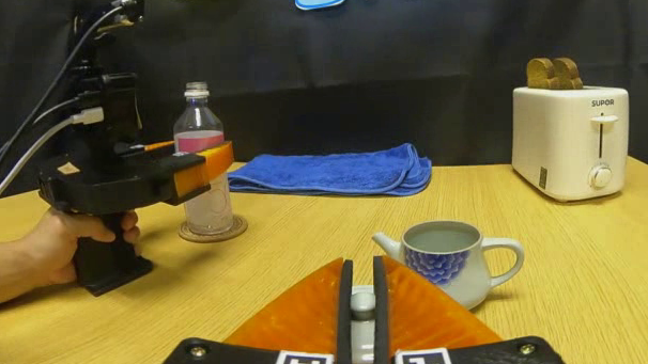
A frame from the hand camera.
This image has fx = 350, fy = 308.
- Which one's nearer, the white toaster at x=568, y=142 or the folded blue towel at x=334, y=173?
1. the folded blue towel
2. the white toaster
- 2
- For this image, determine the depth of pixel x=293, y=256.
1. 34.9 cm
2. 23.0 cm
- 1
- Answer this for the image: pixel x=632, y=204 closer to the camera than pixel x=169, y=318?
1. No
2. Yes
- 1
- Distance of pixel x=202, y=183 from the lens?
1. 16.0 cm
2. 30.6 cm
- 2
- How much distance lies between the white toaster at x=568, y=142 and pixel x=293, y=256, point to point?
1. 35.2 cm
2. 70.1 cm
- 1
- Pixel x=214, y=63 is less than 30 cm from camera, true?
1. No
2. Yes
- 1
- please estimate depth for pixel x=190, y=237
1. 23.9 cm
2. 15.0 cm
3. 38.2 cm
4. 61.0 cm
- 3
